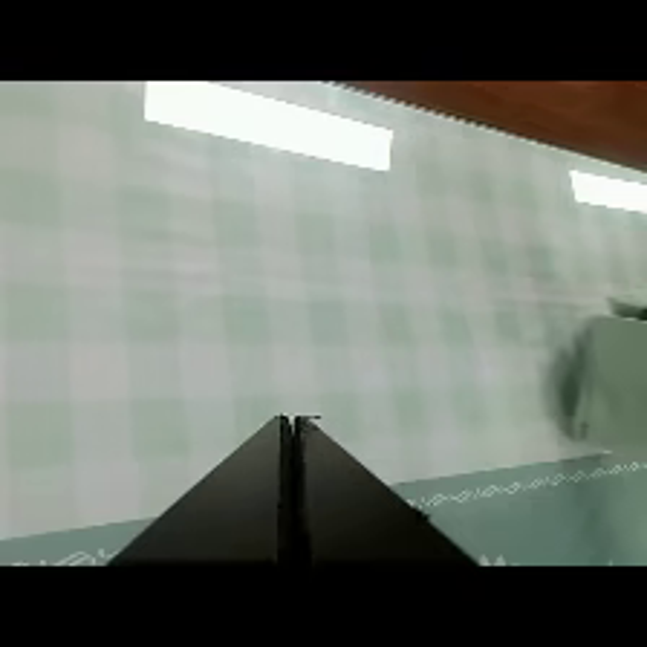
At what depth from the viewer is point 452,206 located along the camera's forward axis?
2.293 feet

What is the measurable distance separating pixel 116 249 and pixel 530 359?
0.438 meters

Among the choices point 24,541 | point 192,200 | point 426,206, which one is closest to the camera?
point 24,541

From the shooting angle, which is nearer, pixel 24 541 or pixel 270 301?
pixel 24 541

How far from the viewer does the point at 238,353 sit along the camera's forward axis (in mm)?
513

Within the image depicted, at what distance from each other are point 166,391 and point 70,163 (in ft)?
0.557

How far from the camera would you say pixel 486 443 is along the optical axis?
64.2 cm

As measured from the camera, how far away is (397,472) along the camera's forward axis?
571 millimetres

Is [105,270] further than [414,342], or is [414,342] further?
[414,342]

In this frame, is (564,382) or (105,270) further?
(564,382)

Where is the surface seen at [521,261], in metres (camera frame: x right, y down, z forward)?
(0.235, -0.079, 0.742)

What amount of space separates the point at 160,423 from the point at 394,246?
28.5 centimetres

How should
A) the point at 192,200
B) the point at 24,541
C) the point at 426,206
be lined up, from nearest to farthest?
the point at 24,541 → the point at 192,200 → the point at 426,206

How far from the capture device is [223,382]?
500 mm

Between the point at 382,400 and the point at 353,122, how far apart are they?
0.858 ft

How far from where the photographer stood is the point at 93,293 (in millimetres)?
461

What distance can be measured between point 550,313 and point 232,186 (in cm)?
39.3

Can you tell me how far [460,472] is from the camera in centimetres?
61.4

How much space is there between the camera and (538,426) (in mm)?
692

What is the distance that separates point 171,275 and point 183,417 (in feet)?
0.335

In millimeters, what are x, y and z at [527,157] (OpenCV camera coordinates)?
(260, -205, 799)

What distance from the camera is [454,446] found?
617mm

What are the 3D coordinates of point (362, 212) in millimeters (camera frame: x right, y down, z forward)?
(55, -110, 624)
